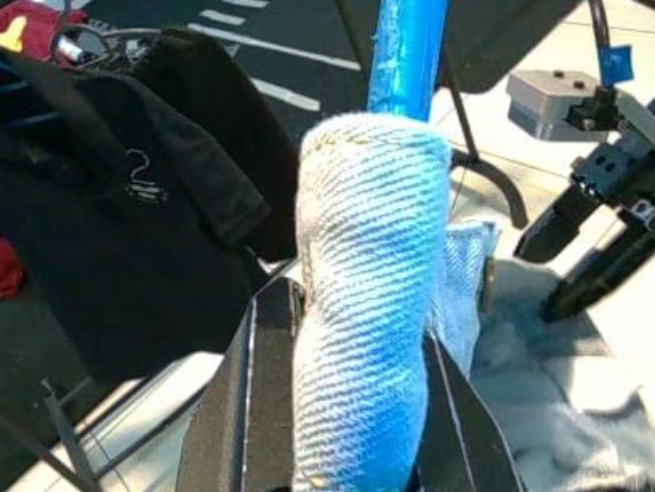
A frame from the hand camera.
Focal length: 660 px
Is the spot at (330,326) nearer than 20 cm to the camera or not? (Y/N)
Answer:
Y
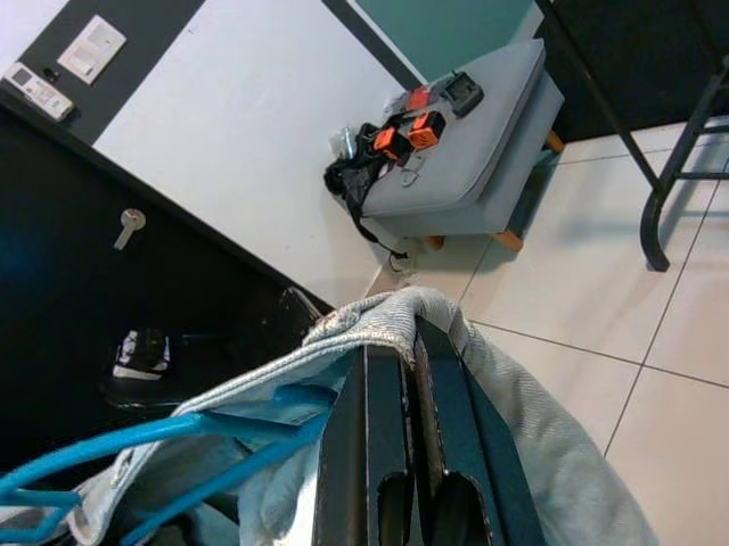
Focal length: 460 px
Is the spot at (283,432) nearer than 18 cm to the camera or not? (Y/N)
Answer:
Y
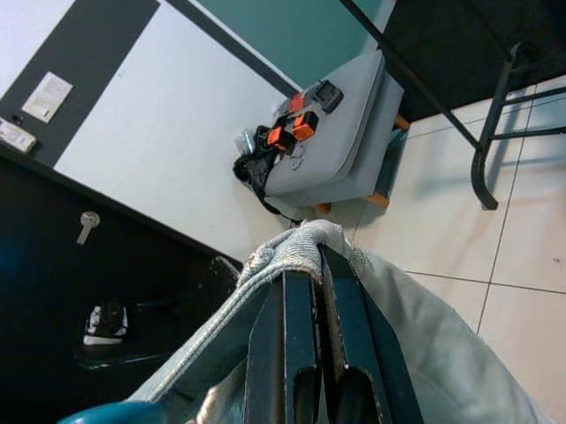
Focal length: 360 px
Is the spot at (508,292) nearer than 100 cm to the camera or not? (Y/N)
Answer:
Y
